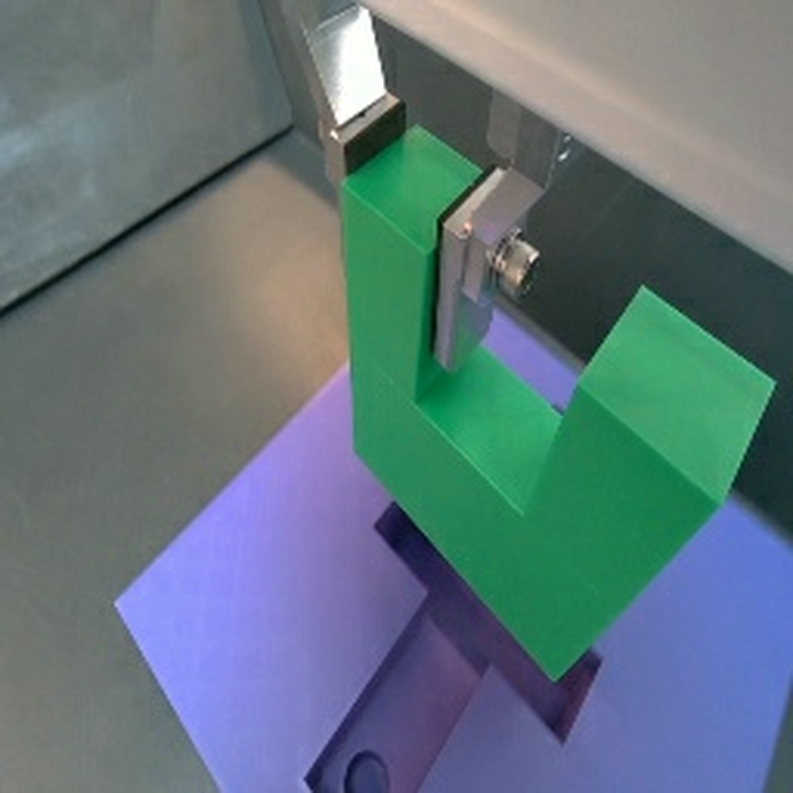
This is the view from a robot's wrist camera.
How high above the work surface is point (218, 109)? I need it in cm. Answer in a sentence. Its height is 3.0 centimeters.
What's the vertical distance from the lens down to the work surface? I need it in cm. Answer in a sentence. The camera is at 26.6 centimeters.
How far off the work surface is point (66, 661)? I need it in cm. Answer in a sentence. Its height is 0.0 centimeters.
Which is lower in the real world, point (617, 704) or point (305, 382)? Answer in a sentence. Point (305, 382) is lower.
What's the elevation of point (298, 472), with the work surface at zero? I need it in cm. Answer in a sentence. Its height is 5.4 centimeters.
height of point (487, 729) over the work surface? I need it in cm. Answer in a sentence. It's 5.4 centimeters up.
